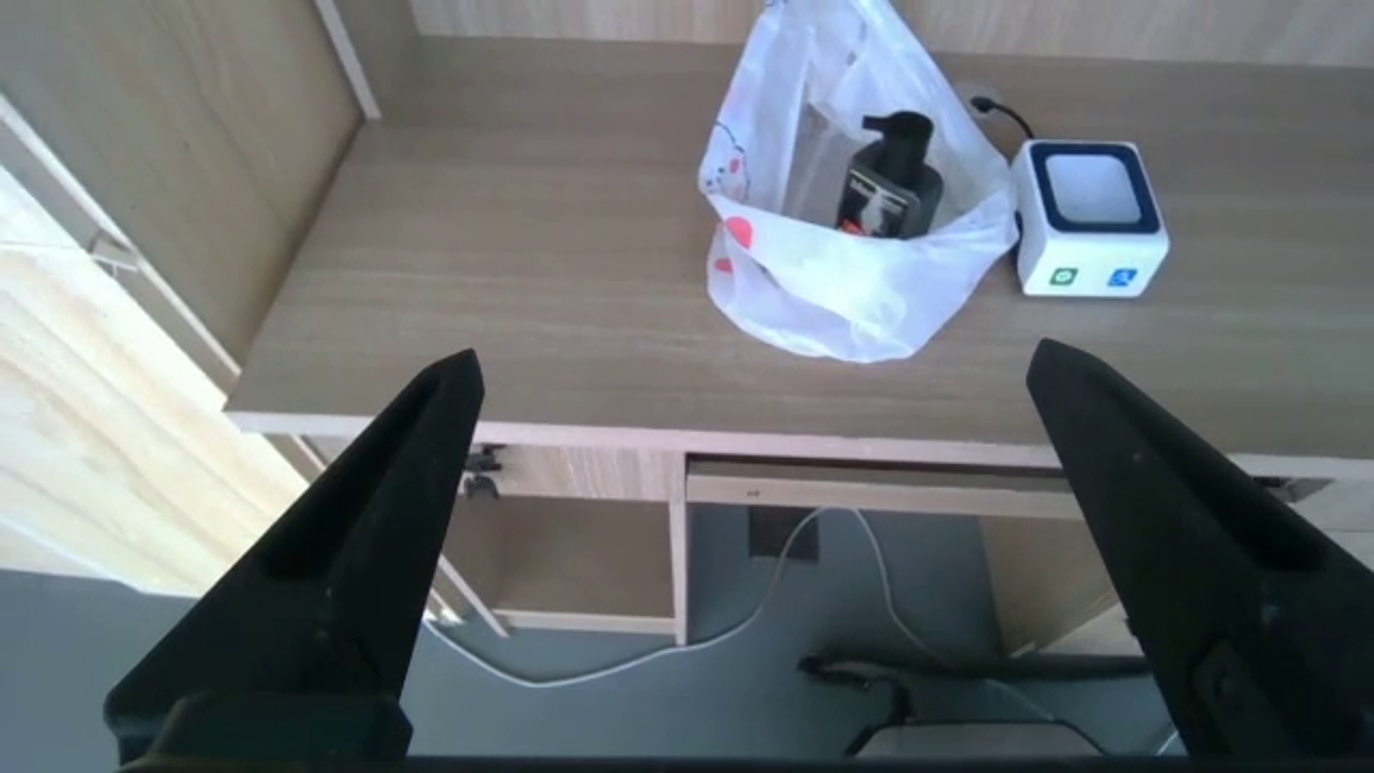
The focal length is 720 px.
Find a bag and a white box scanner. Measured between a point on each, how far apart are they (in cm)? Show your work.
Bag: at (842, 297), depth: about 45.9 cm
White box scanner: at (1095, 237), depth: about 50.8 cm
Offset across the image: about 20.0 cm
Depth offset = 50.8 - 45.9 = 4.9 cm
Distance = sqrt(offset across the image^2 + depth offset^2) = sqrt(20.0^2 + 4.9^2) = 20.6 cm
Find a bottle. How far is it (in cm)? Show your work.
Location: (894, 185)
Edges: (852, 166), (940, 184)
Apparent size = sqrt((940 - 852)^2 + (184 - 166)^2) = 90 px
Actual size: about 5.9 cm
Depth = focal length * actual size / apparent size = 720 * 5.9 / 90 = 47.2 cm
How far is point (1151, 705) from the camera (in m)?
1.047
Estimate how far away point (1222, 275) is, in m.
0.566
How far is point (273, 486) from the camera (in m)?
0.694
